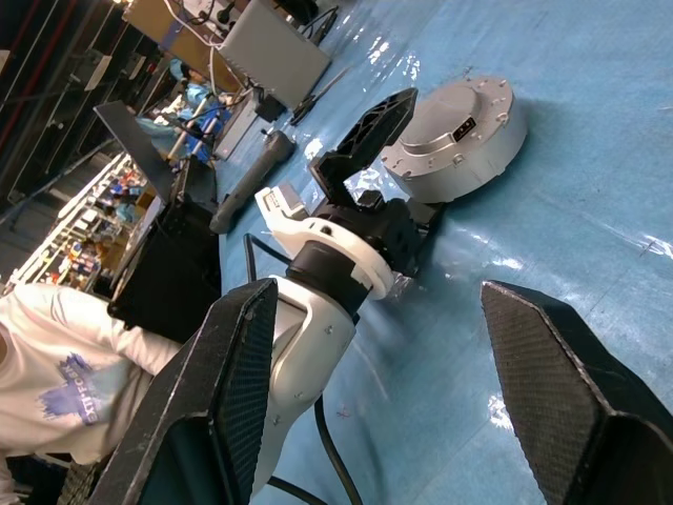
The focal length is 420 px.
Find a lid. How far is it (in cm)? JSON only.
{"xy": [447, 110], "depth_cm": 26.5}
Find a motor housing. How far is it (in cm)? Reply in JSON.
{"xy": [457, 130], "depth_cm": 25.0}
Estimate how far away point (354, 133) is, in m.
0.24
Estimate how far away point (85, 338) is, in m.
0.99
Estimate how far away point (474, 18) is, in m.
0.41
